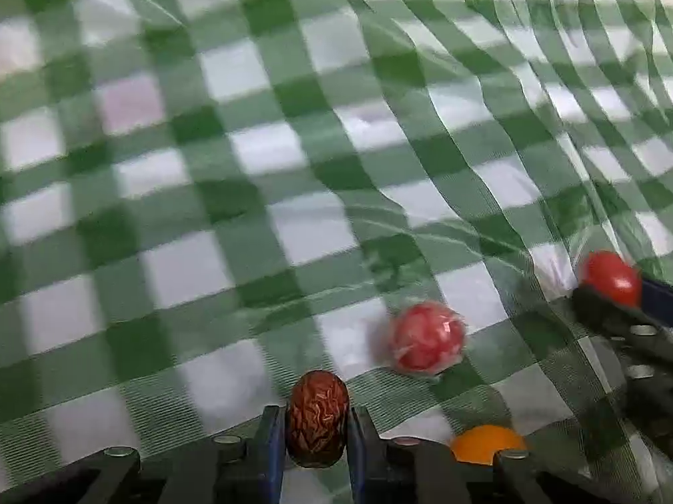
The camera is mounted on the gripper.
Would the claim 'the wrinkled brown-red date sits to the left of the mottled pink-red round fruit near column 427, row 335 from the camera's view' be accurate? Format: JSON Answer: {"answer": "yes"}
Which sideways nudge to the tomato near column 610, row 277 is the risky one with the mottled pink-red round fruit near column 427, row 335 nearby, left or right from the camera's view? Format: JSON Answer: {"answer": "left"}
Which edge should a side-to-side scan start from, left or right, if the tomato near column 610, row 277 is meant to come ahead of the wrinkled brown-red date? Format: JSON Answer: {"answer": "right"}
